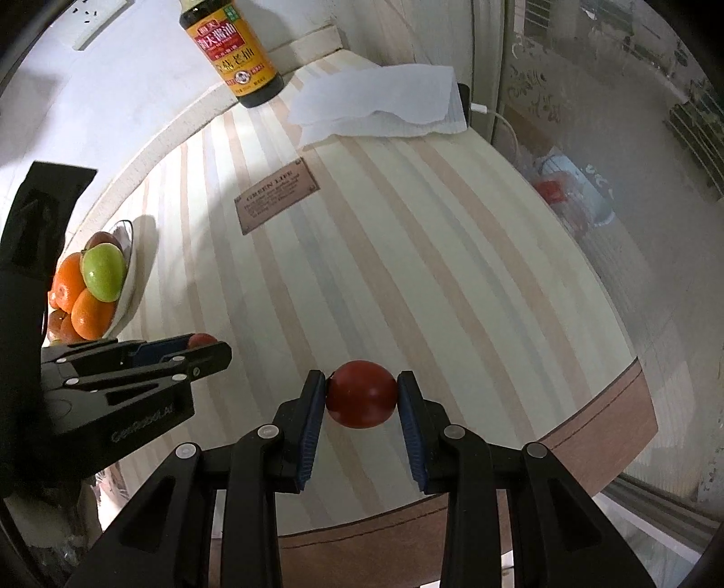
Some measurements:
**Question:** For this image, is the camera closer to the spot at pixel x=567, y=141 or not, when compared with the spot at pixel x=290, y=496? (yes/no)
**Answer:** no

**Question:** Is the gap between the camera and the spot at pixel x=174, y=284 smaller than 7 inches? (yes/no)
**Answer:** no

**Question:** Judging from the image, how far is the spot at pixel x=245, y=348 from the spot at pixel x=567, y=141? Report lengths in inches.
**Answer:** 15.2 inches

**Question:** How far is the spot at pixel x=245, y=348 from me, looking through this camera? Report lengths in inches.
**Answer:** 7.2 inches

